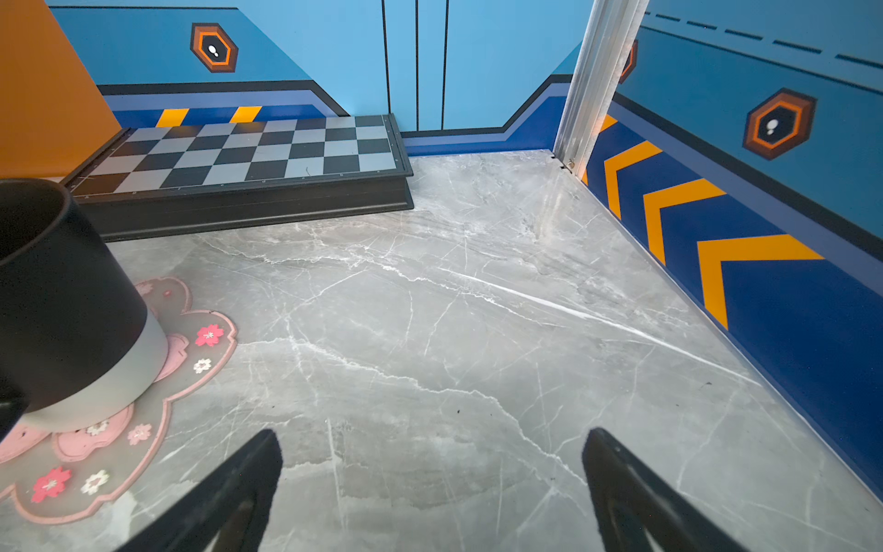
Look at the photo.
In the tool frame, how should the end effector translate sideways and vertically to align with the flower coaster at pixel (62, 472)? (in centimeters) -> Move 18.8 cm to the left and 7.3 cm down.
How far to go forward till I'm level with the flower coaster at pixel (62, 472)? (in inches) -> Around 1.5 in forward.
